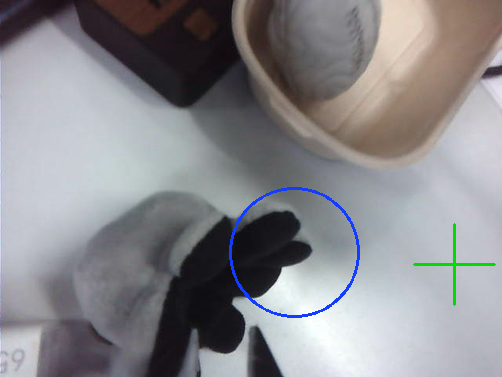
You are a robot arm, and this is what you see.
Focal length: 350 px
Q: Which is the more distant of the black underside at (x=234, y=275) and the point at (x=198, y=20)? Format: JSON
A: {"result": "point at (x=198, y=20)"}
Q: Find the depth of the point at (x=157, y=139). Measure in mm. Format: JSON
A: {"result_mm": 179}
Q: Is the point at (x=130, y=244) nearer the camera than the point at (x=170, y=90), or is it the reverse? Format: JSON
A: {"result": "point at (x=130, y=244)"}
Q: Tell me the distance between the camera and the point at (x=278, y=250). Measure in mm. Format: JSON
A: {"result_mm": 134}
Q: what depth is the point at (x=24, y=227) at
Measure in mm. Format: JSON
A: {"result_mm": 151}
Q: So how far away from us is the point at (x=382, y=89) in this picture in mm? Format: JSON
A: {"result_mm": 225}
